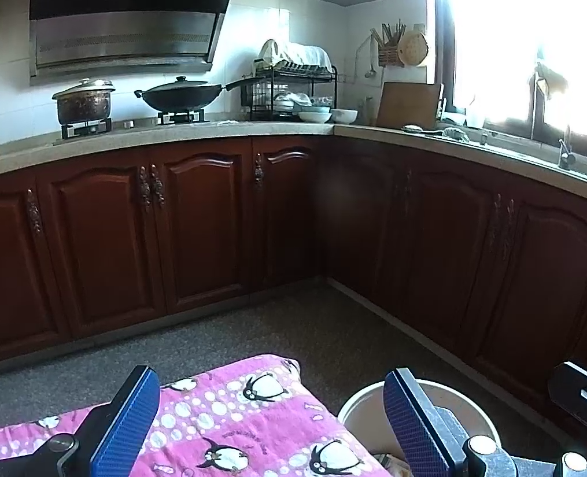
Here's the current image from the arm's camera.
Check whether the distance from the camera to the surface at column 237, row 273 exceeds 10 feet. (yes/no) no
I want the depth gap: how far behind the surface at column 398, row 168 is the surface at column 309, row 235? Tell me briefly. I'd say 1.2 feet.
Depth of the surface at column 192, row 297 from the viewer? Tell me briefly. The camera is 4.6 feet from the surface at column 192, row 297.
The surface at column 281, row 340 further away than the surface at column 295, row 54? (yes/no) no
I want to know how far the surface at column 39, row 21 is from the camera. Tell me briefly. About 3.2 feet from the camera.
